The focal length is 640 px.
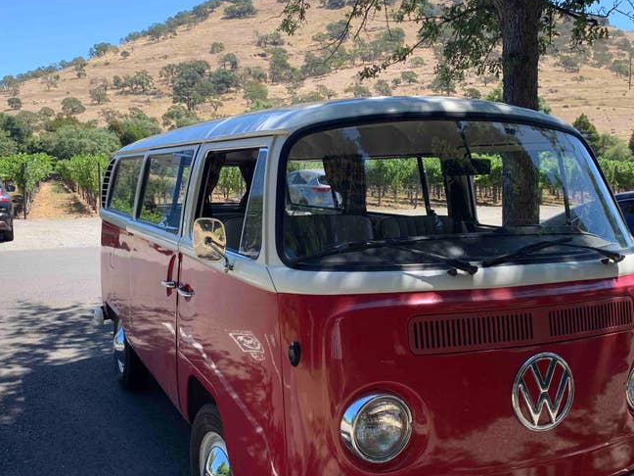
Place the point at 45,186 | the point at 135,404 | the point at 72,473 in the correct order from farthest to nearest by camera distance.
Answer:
the point at 45,186 > the point at 135,404 > the point at 72,473

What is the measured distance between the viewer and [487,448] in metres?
2.42

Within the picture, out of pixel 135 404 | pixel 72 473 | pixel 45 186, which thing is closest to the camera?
pixel 72 473

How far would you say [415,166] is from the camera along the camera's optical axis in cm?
340

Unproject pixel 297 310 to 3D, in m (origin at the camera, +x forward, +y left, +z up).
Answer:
(2.31, 0.07, -0.26)

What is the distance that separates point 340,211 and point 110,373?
408cm

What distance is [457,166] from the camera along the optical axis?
324 cm

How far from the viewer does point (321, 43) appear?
8.30 metres

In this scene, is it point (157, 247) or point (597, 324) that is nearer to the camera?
point (597, 324)

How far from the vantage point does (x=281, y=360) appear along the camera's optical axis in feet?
7.77

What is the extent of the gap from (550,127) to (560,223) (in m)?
0.51

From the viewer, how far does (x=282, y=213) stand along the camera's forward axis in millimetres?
2603

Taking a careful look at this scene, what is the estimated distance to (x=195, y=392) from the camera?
3505 millimetres

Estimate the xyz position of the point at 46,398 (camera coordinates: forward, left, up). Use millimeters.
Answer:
(5338, 2316, -1370)

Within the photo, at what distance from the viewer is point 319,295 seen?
7.52ft

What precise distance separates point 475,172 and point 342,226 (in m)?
1.03

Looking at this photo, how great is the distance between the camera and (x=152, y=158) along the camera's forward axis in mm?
4554

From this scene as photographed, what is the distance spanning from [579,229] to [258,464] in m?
1.86

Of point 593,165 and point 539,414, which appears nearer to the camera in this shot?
point 539,414

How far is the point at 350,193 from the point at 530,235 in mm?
852

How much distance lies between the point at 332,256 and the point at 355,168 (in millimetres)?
575

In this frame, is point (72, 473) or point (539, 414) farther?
point (72, 473)

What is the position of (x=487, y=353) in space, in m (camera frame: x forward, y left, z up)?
(2.41, -0.63, -0.43)
